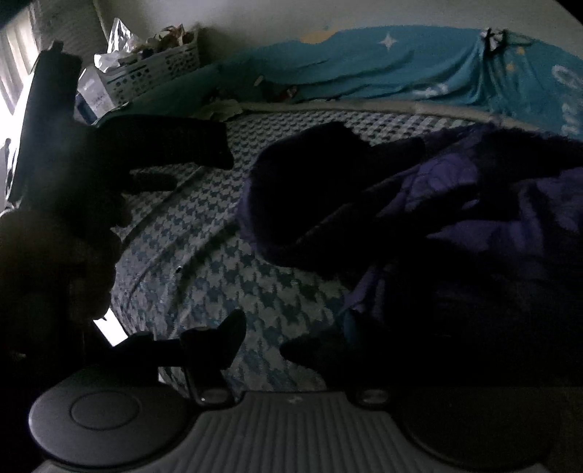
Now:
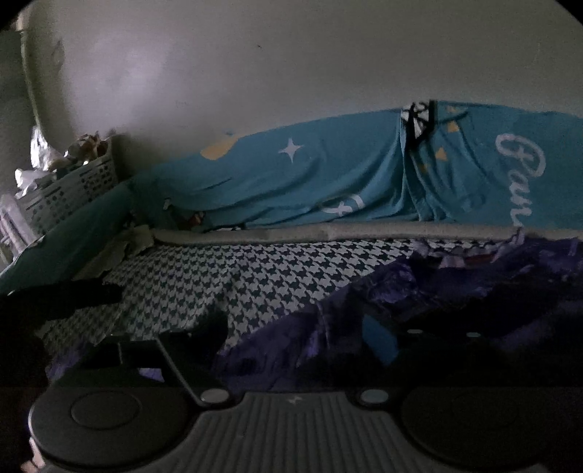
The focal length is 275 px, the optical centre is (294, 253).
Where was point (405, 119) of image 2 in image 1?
[483, 36]
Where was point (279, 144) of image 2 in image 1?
[377, 37]
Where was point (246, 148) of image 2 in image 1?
[346, 37]
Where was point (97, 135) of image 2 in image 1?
[181, 27]
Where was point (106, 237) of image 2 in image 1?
[192, 108]
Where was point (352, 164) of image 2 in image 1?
[440, 60]
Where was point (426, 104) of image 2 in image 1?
[500, 30]
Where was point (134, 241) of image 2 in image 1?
[220, 111]
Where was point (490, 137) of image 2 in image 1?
[549, 66]
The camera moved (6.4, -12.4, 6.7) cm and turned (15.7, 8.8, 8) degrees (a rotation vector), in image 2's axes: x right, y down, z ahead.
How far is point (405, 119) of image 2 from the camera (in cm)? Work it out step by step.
In image 1: (483, 36)
Lens distortion: too large to triangulate
Depth by eye ~ 32.0 cm
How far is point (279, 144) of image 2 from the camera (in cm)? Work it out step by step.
In image 1: (377, 37)
Lens distortion: too large to triangulate
Depth by eye ~ 42.6 cm
